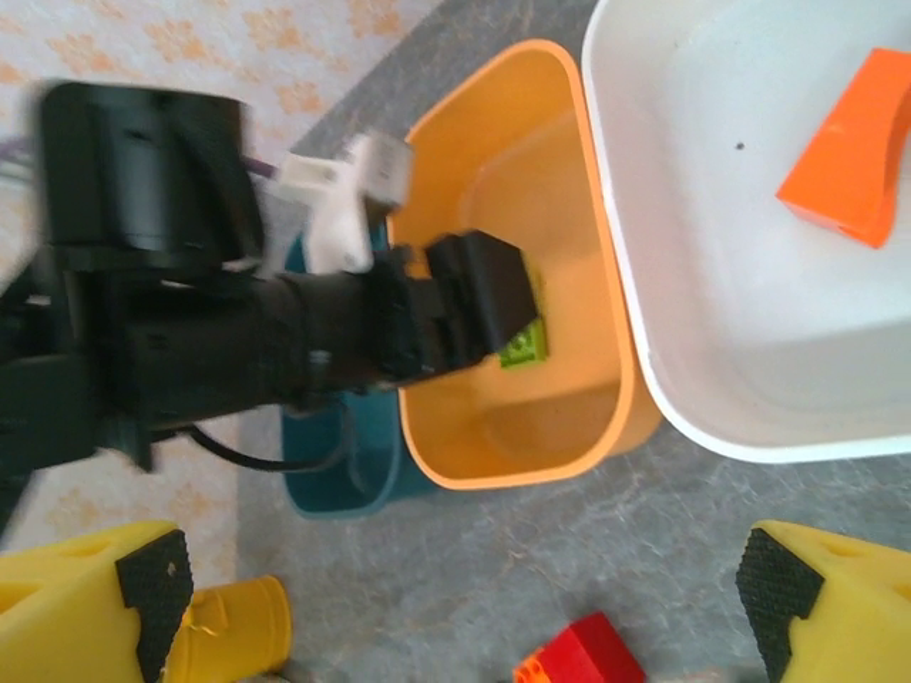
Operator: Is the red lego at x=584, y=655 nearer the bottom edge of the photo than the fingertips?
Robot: Yes
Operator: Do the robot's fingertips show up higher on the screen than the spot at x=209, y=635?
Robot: Yes
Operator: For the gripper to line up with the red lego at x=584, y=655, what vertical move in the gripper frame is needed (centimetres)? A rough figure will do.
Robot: Down: 19 centimetres
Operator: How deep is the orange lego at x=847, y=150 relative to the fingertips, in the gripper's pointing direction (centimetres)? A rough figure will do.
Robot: 16 centimetres
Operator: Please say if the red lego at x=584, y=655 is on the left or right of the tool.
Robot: Right
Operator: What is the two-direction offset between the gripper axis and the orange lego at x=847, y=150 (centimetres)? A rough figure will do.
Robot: Right: 15 centimetres and up: 4 centimetres
